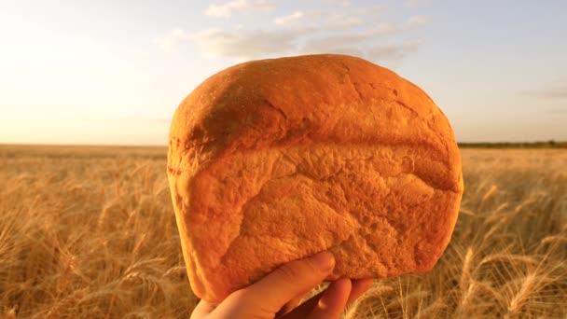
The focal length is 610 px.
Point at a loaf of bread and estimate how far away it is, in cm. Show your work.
Pixel: (310, 172)
Endpoints: (170, 177), (458, 166)
Size in pixels = √((458 - 170)² + (177 - 166)²) = 288 px
True size ≈ 19.5 cm
Distance from the camera = focal length × true size / size in pixels = 610 × 19.5 / 288 = 41.3 cm
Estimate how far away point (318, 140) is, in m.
0.409
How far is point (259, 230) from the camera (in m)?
0.415
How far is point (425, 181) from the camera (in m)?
0.457
